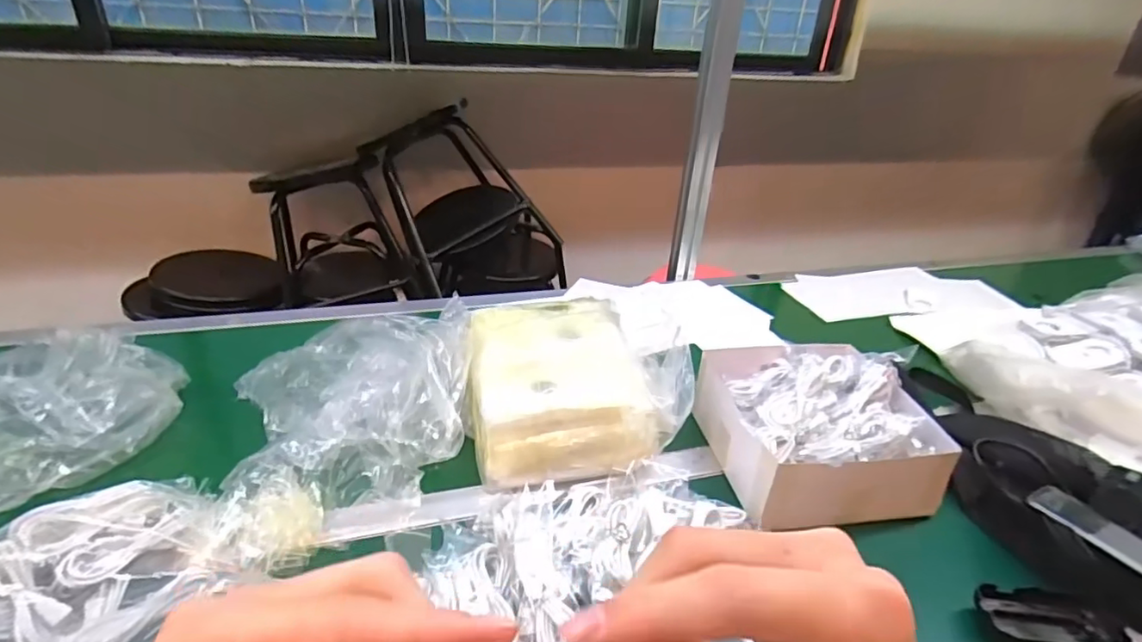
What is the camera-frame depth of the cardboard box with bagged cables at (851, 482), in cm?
65.2
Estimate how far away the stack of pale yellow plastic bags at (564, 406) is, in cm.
68.3
